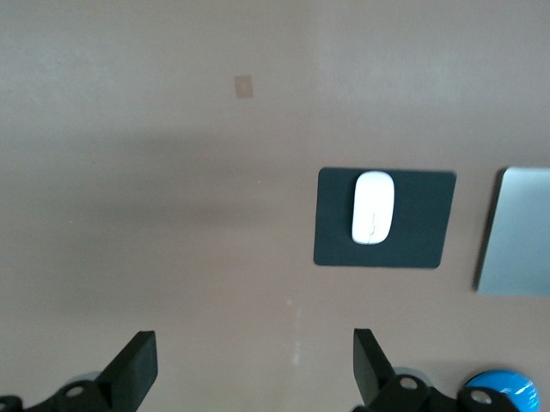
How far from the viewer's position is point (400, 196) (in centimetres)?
51.5

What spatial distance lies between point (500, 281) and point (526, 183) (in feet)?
0.556

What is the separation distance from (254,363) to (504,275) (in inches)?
18.22

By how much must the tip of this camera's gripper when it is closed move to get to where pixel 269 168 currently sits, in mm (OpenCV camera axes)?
(-2, -124, 339)

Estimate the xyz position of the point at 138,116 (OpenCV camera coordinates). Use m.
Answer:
(-0.201, -0.135, 0.480)

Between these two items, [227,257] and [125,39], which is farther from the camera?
[227,257]

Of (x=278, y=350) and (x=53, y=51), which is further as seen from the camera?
(x=278, y=350)

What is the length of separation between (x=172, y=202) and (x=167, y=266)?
0.115 meters

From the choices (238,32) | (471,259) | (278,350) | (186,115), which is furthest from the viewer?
(278,350)

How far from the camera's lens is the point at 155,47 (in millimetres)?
451

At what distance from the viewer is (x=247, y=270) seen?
55.8 cm

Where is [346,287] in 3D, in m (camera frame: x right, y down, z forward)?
(0.117, 0.132, 0.566)

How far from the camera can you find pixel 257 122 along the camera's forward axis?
48.2cm

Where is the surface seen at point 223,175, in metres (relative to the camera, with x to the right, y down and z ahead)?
(-0.083, -0.052, 0.507)

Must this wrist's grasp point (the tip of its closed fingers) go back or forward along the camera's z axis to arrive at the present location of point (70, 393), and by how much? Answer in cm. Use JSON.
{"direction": "back", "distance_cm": 6.3}

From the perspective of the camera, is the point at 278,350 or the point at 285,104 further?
the point at 278,350

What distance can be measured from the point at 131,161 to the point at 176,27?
0.201 metres

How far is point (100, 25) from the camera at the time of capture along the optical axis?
0.443 meters

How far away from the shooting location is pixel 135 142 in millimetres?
492

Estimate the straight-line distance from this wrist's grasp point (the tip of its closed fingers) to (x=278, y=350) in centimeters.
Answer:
48.6

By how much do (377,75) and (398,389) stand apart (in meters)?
0.445

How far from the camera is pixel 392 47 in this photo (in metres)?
0.449

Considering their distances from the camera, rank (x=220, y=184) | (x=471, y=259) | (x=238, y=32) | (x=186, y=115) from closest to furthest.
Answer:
(x=238, y=32)
(x=186, y=115)
(x=220, y=184)
(x=471, y=259)

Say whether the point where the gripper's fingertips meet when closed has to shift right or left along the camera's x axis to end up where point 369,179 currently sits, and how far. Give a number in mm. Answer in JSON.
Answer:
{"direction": "right", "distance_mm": 149}

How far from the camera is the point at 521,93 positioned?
46.5 centimetres

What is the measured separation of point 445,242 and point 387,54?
30.6 cm

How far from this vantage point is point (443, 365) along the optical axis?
0.616 metres
